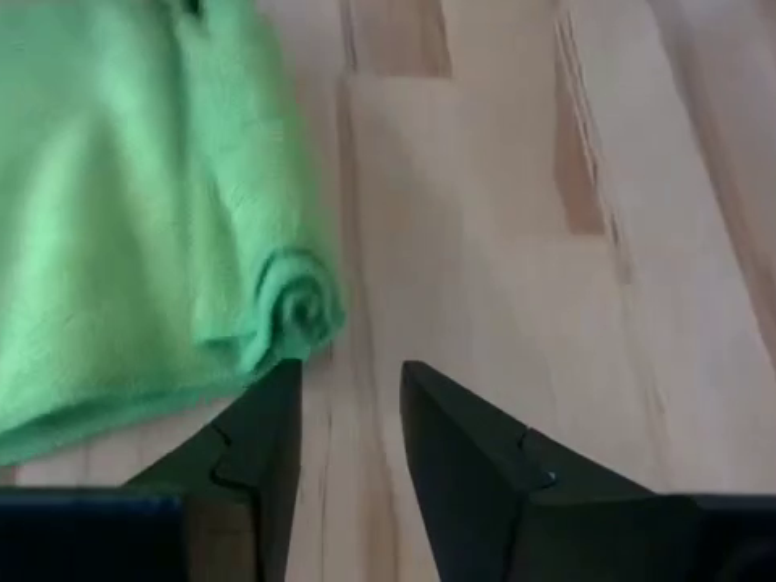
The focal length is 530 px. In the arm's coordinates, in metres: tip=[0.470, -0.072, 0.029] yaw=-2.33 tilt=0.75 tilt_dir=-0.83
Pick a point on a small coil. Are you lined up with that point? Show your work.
Small coil: at (301, 307)
Going straight down, the gripper lands at: (347, 407)
Gap right in the picture ≈ -0.012 m
Gap up in the picture ≈ 0.023 m
Picture right, in the arm's axes = (cos(yaw), sin(yaw)) = (cos(-2.33), sin(-2.33)) = (-0.688, -0.725)
Picture up, in the arm's axes = (-sin(yaw), cos(yaw)) = (0.725, -0.688)
Move = gap right · picture right + gap up · picture up = -0.012 · (-0.688, -0.725) + 0.023 · (0.725, -0.688) = (0.025, -0.007) m
New position = tip + move = (0.470, -0.072) + (0.025, -0.007) = (0.495, -0.079) m
Distance to move = √(0.025² + (-0.007)²) = 0.026 m
Lined up (within 0.02 m)? 0.026 ≥ 0.02, so no
